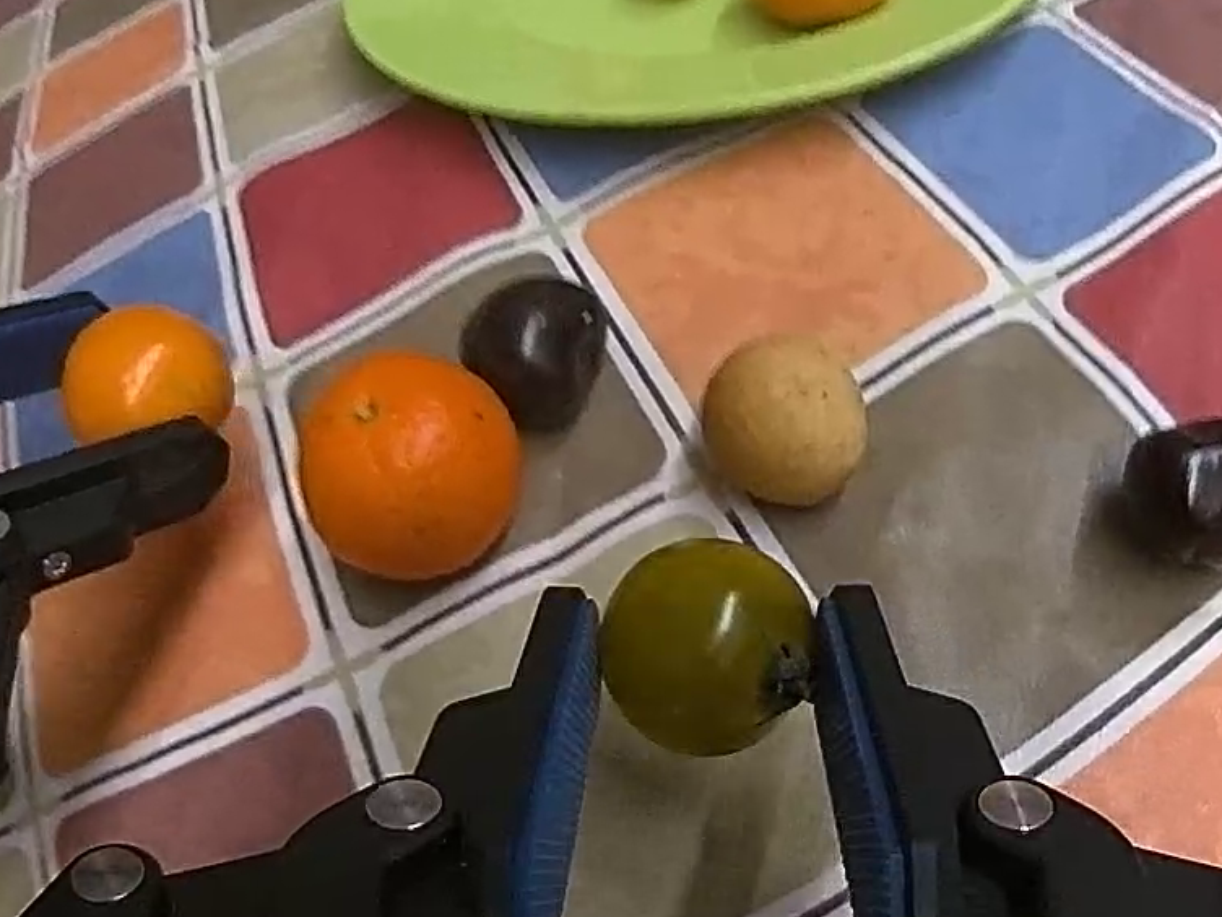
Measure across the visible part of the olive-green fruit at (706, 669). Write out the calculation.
True size ≈ 2.8 cm
Endpoints: (706, 537), (706, 758)
Size in the image = 758 − 537 = 221 px
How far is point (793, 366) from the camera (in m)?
0.164
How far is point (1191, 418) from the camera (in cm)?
17.4
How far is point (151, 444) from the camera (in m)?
0.139
